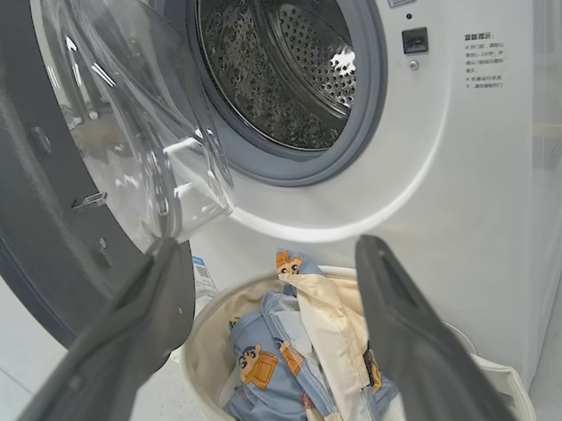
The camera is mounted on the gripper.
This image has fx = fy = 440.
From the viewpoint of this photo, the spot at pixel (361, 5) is 40.0 centimetres away.
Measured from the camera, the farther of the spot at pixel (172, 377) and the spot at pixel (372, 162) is the spot at pixel (172, 377).
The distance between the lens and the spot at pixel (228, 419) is 42.2 centimetres.
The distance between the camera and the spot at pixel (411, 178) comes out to 48.0 centimetres.
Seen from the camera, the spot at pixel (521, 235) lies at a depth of 42.7 centimetres.
